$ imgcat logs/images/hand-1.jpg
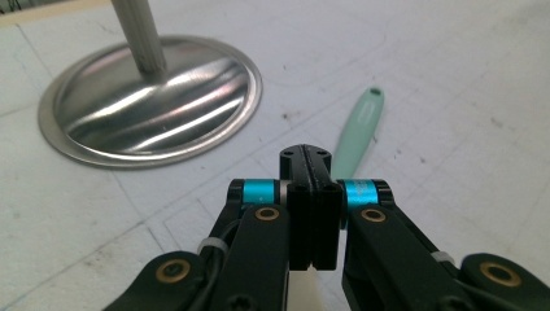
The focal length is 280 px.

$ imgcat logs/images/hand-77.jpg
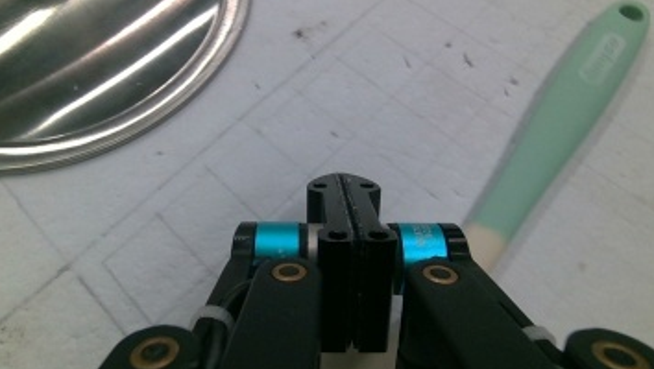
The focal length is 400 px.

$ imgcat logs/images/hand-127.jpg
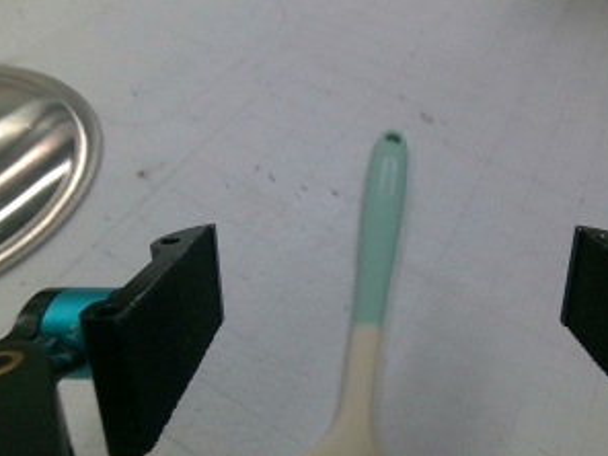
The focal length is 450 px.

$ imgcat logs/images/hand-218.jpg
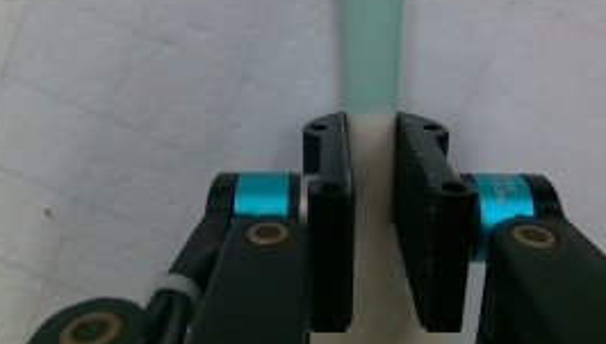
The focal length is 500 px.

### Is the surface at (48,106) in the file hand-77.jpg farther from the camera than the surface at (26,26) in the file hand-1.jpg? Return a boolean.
false

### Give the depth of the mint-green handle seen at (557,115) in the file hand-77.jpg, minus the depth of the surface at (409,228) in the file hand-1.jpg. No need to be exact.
6 cm

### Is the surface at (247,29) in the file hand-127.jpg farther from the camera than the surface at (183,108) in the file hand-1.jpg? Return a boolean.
true

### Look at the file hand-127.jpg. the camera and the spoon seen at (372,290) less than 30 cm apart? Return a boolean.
true

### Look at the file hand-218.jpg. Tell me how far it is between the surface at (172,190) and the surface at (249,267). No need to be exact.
5 cm

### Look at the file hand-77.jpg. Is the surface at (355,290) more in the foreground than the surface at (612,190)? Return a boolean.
true

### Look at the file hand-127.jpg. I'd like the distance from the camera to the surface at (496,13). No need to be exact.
30 cm

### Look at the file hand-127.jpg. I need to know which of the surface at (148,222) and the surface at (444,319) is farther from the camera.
the surface at (148,222)

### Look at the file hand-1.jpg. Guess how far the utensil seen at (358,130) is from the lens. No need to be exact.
18 cm

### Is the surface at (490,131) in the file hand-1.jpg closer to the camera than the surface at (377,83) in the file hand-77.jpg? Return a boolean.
false

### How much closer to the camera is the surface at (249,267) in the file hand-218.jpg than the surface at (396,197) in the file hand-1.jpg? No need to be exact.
9 cm

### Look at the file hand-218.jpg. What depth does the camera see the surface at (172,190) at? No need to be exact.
11 cm

